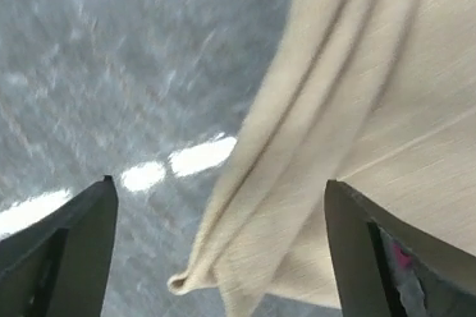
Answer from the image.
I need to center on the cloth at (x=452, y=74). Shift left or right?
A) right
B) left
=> A
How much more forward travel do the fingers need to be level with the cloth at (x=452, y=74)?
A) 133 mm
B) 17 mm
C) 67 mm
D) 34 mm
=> D
